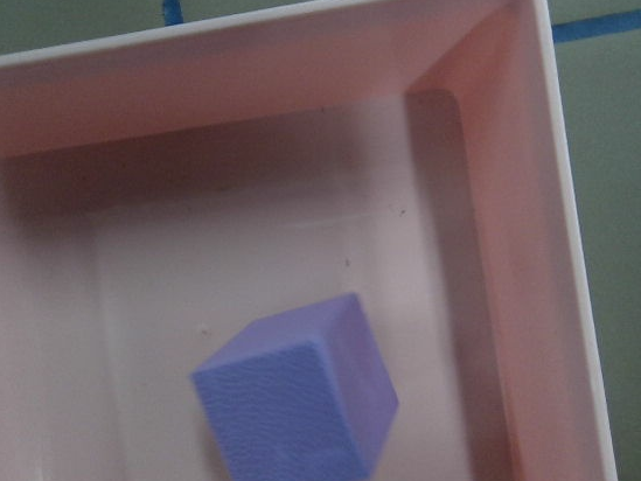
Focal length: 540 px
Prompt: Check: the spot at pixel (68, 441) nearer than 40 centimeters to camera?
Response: yes

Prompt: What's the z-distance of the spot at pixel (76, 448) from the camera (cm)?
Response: 29.6

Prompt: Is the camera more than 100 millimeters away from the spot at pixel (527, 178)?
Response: yes

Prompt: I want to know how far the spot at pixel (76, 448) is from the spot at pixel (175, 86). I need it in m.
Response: 0.204

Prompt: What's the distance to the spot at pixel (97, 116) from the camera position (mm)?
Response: 262

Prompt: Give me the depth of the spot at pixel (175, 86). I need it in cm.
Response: 23.8

